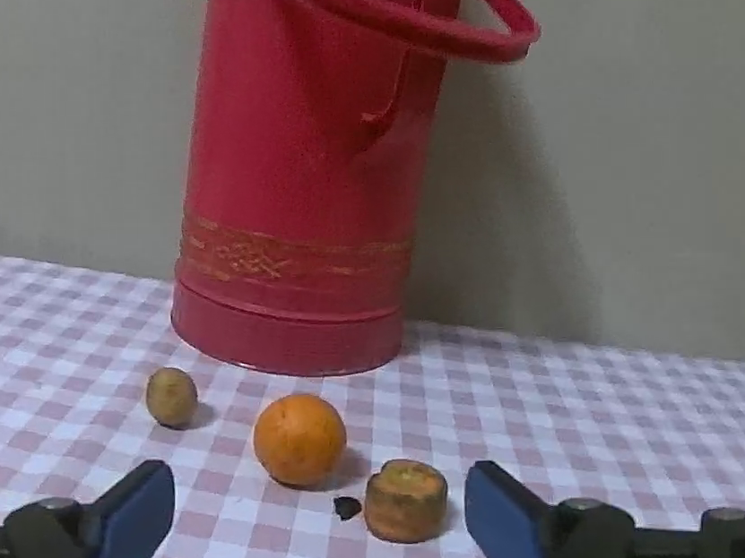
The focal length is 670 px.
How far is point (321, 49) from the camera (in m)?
0.320
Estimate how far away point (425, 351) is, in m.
0.442
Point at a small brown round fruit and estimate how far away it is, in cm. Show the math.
Pixel: (406, 501)
Edges: (365, 495), (446, 507)
Apparent size = sqrt((446 - 365)**2 + (507 - 495)**2) = 82 px
True size ~ 3.3 cm
Depth = focal length * true size / apparent size = 670 * 3.3 / 82 = 27.0 cm
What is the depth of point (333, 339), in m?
0.382
